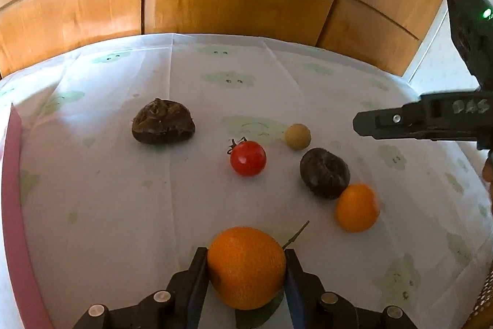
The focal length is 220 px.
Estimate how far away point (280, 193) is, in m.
0.165
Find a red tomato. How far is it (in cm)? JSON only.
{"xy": [247, 156], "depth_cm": 15.3}
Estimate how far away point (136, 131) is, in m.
0.151
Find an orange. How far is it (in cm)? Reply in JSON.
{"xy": [247, 266], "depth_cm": 9.3}
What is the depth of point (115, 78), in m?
0.210
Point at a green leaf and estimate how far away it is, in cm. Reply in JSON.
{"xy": [247, 318], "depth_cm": 11.0}
